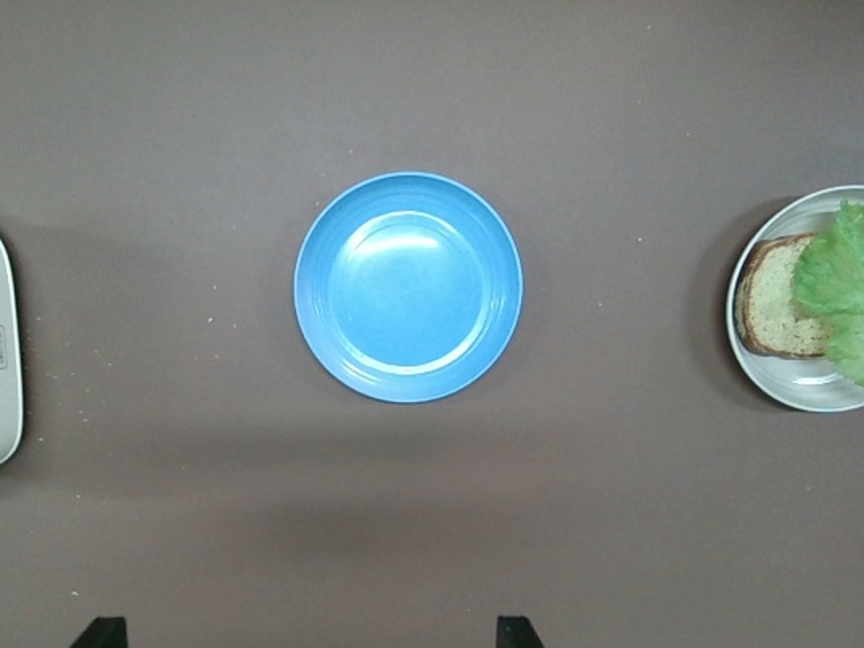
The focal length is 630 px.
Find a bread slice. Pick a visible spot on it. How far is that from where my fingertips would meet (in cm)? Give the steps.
Where the fingertips would meet: pixel (315, 628), depth ≈ 16.4 cm
Bread slice: pixel (773, 325), depth ≈ 55.3 cm
Ahead = object depth - fingertip depth = 55.3 - 16.4 = 38.9 cm
Right of the fingertips ≈ 38.5 cm
Down from the fingertips ≈ -12.2 cm
Straight-line distance = sqrt(ahead^2 + right^2 + down^2) = sqrt(38.9^2 + 38.5^2 + (-12.2)^2) = 56.1 cm
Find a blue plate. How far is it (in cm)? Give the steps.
Pixel: (407, 269)
Edge pixels: (408, 172), (408, 401)
Apparent size = 401 - 172 = 229 px
Physical size ≈ 20.0 cm
Distance from the camera = focal length * physical size / apparent size = 630 * 20.0 / 229 = 55.0 cm
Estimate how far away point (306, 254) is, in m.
0.55
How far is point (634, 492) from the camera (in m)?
0.60
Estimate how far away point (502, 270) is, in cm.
54.9
